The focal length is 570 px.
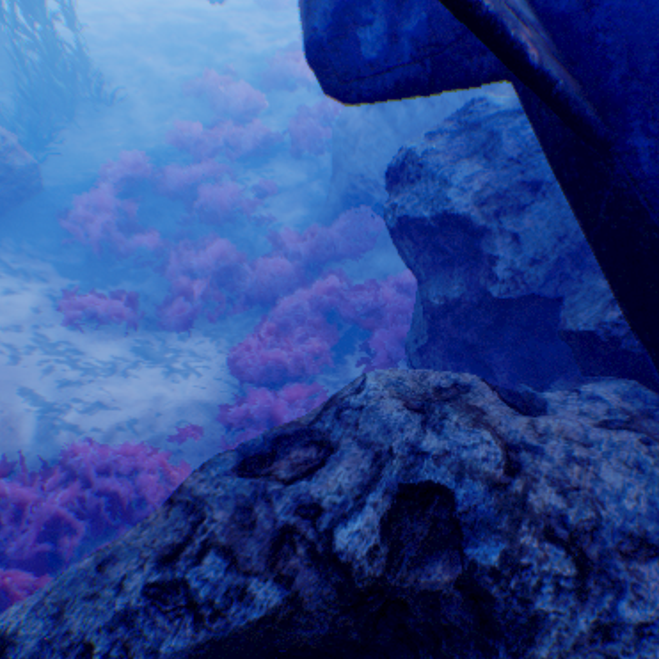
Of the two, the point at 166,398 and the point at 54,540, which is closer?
the point at 54,540

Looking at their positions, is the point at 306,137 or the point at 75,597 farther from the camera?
the point at 306,137

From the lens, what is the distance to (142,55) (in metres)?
20.1

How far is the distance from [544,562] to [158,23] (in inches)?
942

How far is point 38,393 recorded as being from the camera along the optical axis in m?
8.51

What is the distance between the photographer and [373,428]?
275 cm

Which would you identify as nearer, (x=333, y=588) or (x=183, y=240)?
(x=333, y=588)

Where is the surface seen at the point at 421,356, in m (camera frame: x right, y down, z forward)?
(1.08, 0.33, 6.38)

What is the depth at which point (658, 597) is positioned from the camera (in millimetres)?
2204

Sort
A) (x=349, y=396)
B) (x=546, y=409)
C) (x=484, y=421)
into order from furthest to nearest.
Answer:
1. (x=546, y=409)
2. (x=349, y=396)
3. (x=484, y=421)

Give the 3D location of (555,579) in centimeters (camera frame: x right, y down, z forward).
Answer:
(97, 108, 221)

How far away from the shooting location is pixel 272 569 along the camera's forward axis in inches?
90.9

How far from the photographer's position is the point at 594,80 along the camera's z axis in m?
2.82

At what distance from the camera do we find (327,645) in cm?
244

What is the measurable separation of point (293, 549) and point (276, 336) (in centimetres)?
747

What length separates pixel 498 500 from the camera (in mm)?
2401

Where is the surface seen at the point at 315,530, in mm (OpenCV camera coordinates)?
(-50, 855, 2357)

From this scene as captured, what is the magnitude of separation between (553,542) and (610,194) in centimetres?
172

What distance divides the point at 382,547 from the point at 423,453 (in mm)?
456

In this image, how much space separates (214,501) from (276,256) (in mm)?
9365

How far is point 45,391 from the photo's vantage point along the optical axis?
338 inches

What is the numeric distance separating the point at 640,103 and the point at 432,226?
313 centimetres

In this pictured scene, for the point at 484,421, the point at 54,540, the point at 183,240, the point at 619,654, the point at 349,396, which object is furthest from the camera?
the point at 183,240
